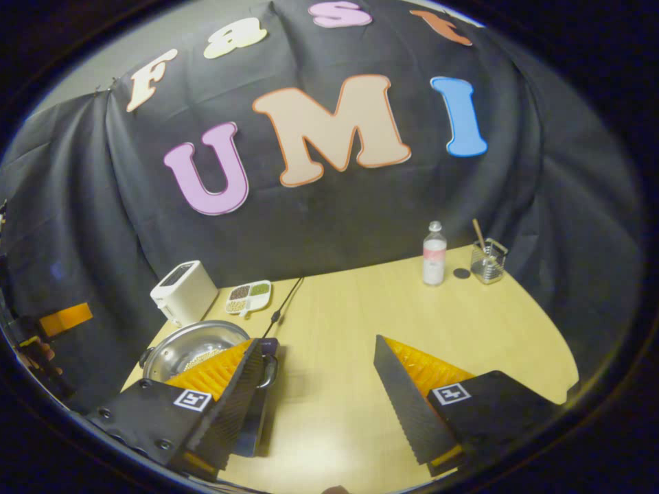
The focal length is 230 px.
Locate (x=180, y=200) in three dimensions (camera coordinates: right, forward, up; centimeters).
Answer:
(-49.7, 60.9, 18.5)

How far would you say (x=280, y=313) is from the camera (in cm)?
59.6

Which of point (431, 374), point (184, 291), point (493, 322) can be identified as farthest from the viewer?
point (184, 291)

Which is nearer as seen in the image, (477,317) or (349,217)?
(477,317)

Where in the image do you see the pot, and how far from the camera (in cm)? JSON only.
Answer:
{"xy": [169, 357], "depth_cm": 34.5}

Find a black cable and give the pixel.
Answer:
(275, 318)

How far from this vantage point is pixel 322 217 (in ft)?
2.138

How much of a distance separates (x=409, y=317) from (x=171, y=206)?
83.6cm

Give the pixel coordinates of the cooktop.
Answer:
(253, 439)

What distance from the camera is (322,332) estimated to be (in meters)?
0.500

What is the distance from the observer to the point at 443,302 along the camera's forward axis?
497 mm

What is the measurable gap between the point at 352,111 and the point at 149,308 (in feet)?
3.725

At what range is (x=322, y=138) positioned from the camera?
1.752ft

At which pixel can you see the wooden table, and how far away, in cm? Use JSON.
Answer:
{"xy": [368, 322], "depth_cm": 50.1}

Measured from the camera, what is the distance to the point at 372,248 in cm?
70.1

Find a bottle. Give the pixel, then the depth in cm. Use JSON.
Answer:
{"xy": [434, 254], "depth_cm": 51.9}

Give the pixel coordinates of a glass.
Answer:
[487,261]

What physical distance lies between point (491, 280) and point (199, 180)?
92.4cm

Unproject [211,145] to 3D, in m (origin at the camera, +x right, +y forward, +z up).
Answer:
(-0.347, 0.528, 0.352)

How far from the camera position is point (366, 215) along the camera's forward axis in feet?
2.120

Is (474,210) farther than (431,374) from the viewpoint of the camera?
Yes

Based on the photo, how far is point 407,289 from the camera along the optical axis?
584 millimetres

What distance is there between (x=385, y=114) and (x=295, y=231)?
0.482 meters
